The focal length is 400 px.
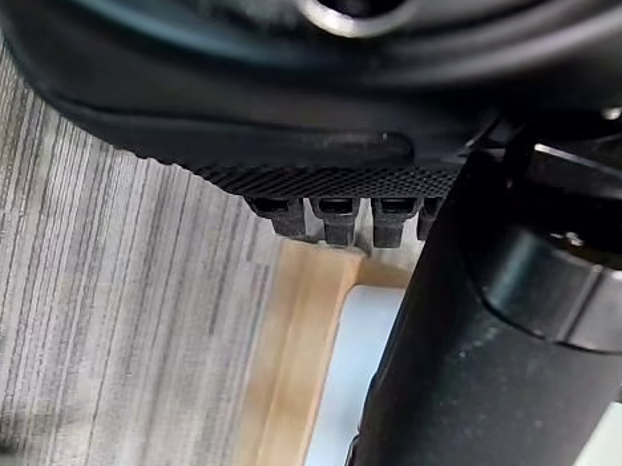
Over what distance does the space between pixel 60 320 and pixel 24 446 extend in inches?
6.86

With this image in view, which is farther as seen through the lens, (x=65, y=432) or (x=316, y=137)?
(x=65, y=432)

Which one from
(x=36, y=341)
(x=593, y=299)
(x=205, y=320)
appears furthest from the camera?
(x=205, y=320)

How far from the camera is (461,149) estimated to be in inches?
2.58

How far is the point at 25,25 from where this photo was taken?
56 millimetres

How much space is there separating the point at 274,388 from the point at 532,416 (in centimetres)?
76.7

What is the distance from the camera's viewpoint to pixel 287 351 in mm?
772

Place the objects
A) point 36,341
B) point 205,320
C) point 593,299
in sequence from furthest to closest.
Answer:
1. point 205,320
2. point 36,341
3. point 593,299

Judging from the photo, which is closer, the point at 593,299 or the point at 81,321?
the point at 593,299

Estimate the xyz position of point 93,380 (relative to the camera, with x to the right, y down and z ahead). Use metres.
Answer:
(-0.309, 0.215, 0.621)

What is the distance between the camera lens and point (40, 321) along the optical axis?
57.7 centimetres

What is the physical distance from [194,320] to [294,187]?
0.638m

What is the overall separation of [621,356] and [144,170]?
646 millimetres

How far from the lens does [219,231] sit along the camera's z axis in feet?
2.312

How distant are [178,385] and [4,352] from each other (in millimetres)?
237

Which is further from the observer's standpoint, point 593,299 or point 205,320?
point 205,320

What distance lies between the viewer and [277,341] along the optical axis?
2.610 ft

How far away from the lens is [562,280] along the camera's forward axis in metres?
0.057

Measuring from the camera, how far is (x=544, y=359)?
0.208 ft

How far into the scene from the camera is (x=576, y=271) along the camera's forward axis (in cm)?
5.6

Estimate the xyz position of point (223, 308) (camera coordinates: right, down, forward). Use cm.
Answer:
(-15.0, 13.4, 72.6)

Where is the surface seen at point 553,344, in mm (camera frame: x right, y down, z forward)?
(41, 19, 62)
